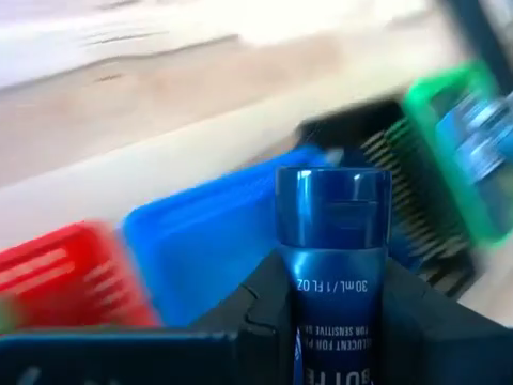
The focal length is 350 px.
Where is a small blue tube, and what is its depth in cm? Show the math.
Location: (333, 201)
Edge pixels: (291, 276), (383, 276)
Apparent size = 383 − 291 = 92 px
Real size ≈ 2.1 cm
Distance from the camera = focal length × real size / apparent size = 350 × 2.1 / 92 = 8.0 cm
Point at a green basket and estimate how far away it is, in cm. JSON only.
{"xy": [468, 76], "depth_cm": 31.1}
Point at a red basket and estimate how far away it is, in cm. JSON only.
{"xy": [62, 276], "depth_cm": 17.2}
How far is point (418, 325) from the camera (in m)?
0.06
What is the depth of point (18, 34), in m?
0.20
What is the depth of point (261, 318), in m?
0.06
